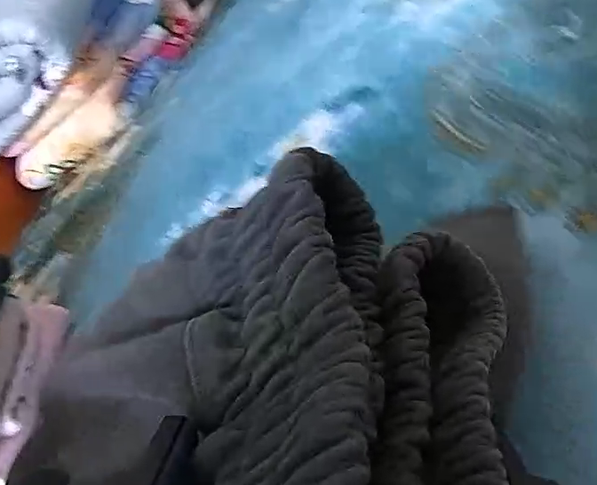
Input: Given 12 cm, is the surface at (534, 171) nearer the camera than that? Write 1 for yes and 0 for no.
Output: 0
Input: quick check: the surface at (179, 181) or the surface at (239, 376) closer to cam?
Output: The surface at (239, 376)
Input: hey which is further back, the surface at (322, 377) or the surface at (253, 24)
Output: The surface at (253, 24)
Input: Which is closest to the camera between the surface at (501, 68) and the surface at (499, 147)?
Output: The surface at (499, 147)
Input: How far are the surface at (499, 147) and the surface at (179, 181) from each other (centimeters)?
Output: 40.6 cm
